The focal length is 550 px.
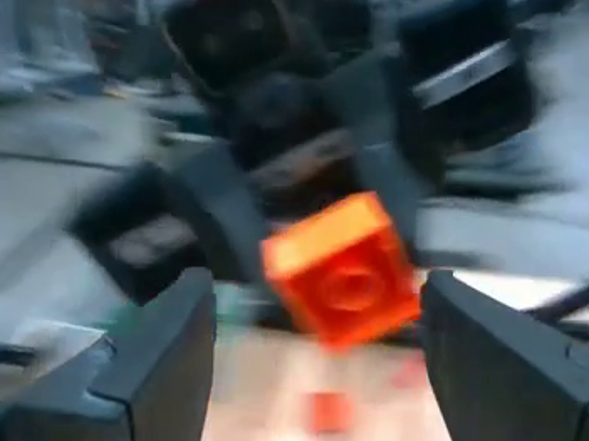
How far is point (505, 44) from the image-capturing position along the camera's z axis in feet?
0.653

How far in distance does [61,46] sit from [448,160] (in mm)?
3527

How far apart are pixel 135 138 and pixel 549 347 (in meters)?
3.738

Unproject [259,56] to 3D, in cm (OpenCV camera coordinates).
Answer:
(-1.4, -6.3, 20.7)

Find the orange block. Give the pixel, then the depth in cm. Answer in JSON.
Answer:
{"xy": [348, 275], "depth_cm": 13.7}

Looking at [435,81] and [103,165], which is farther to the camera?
[103,165]

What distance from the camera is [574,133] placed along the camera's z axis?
12.956ft

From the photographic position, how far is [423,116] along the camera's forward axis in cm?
19.5

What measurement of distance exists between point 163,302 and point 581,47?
607.2 centimetres

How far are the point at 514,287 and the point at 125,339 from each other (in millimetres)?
773

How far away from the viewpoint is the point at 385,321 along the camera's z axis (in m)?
0.145

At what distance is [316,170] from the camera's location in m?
0.214

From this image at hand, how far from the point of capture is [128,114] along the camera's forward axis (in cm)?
400.8

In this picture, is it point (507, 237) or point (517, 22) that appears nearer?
point (517, 22)

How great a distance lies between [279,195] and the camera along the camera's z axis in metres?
0.218

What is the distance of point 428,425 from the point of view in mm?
557

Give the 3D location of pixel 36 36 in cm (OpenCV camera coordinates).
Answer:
(-152.4, -108.8, 308.1)

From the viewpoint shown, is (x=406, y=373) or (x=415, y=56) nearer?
(x=415, y=56)
